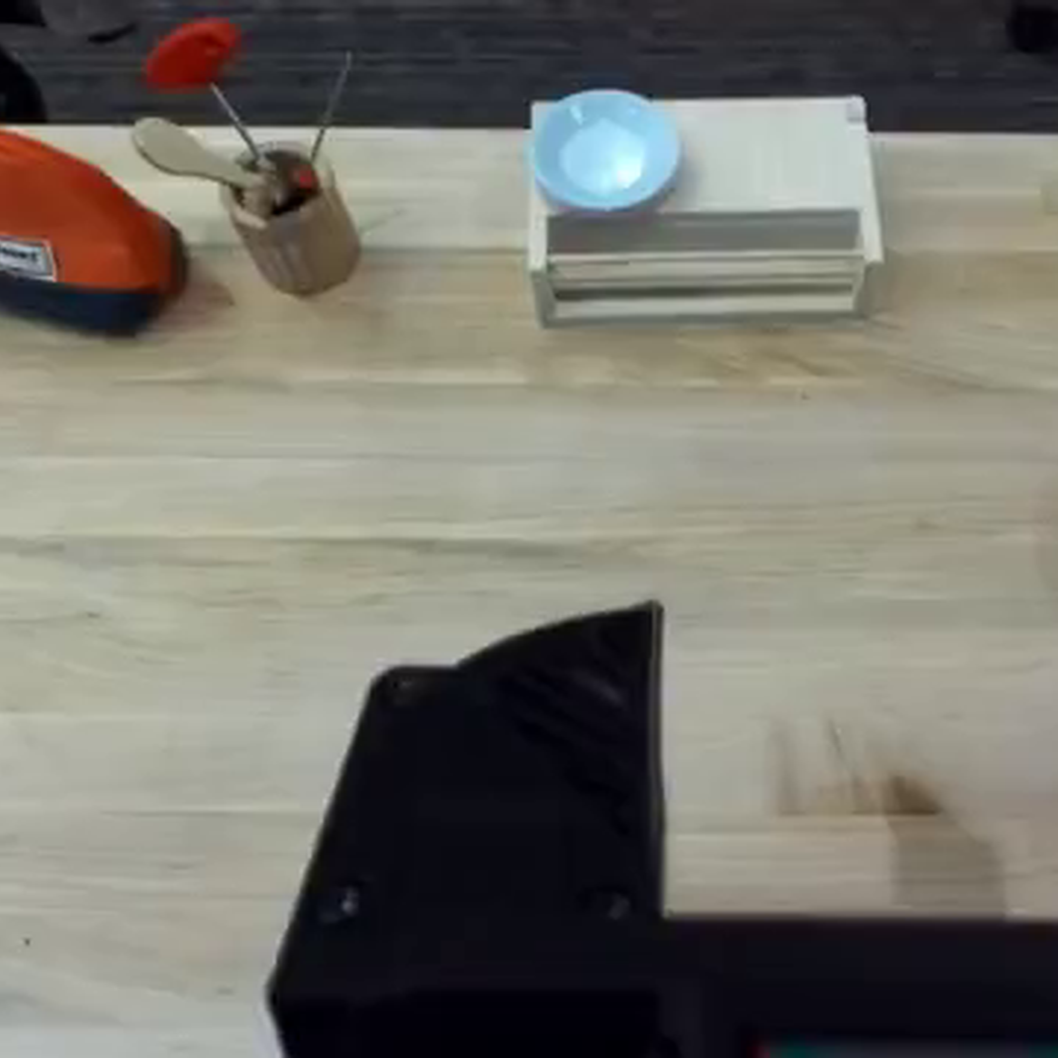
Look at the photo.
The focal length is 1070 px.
gripper opening for the light blue dish at [606, 148] = 79 millimeters
